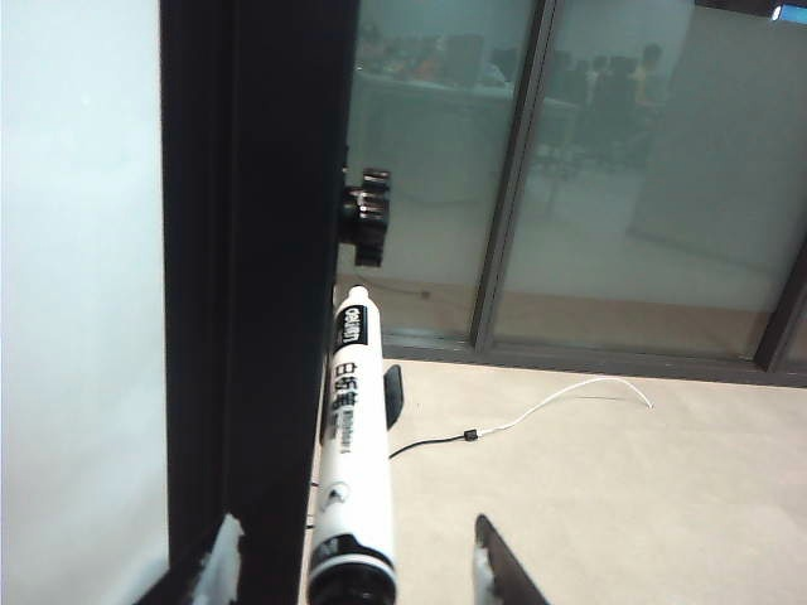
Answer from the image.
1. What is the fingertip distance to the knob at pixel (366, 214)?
Approx. 6.0 centimetres.
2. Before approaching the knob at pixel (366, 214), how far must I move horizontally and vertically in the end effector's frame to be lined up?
Left by 0.1 centimetres, up by 3.5 centimetres.
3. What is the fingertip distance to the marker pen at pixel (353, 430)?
Approx. 2.9 centimetres.
